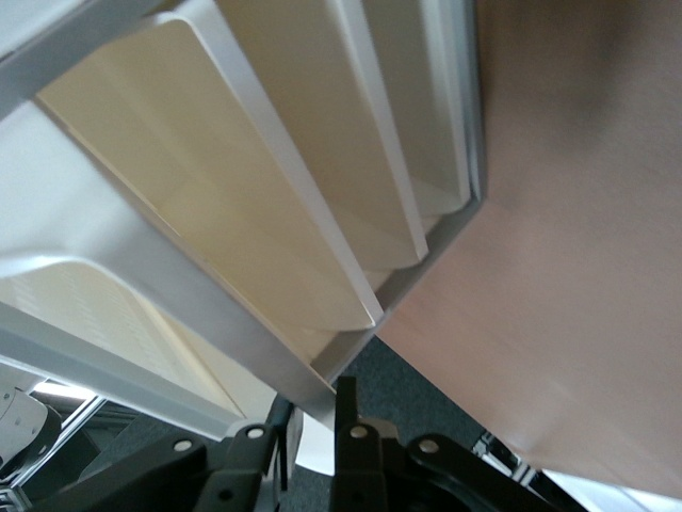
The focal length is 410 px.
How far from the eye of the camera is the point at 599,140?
251 mm

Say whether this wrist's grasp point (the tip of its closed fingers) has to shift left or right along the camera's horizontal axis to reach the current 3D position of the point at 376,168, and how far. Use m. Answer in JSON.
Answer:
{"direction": "right", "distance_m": 0.032}

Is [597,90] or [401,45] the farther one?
[401,45]

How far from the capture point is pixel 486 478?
97 millimetres

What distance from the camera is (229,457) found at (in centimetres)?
10.8

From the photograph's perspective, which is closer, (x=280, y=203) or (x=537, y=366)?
(x=280, y=203)

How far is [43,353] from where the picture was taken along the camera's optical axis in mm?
152

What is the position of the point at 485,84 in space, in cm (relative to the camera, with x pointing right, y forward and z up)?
(9.6, 28.1, 12.0)

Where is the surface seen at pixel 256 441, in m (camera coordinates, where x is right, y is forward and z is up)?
(-0.025, 0.115, -0.050)

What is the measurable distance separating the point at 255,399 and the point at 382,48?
0.235 m

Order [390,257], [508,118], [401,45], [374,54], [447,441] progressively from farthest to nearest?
[390,257] > [508,118] > [401,45] > [374,54] > [447,441]

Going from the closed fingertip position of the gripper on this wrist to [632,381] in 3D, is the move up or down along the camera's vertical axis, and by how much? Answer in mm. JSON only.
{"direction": "down", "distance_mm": 67}

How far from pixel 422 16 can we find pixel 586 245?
8.57 inches

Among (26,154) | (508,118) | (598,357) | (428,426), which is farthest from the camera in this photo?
(428,426)

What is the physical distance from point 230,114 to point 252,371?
119mm

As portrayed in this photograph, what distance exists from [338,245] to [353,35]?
0.114 metres

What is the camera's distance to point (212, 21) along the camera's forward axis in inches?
5.61

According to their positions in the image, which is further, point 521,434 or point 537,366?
point 521,434

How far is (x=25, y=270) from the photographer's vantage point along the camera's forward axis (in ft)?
0.286

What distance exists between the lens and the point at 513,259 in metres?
0.425

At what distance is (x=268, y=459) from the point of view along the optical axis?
10.7cm

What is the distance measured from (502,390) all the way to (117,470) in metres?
0.839

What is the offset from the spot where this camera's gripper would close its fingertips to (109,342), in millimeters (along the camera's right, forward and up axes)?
(-107, 41, 21)

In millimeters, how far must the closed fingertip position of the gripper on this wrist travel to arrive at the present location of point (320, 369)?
172

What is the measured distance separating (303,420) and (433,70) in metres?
0.231

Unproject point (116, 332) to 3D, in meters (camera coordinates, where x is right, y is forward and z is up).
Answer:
(-0.122, 0.220, -0.038)

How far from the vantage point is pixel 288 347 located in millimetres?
124
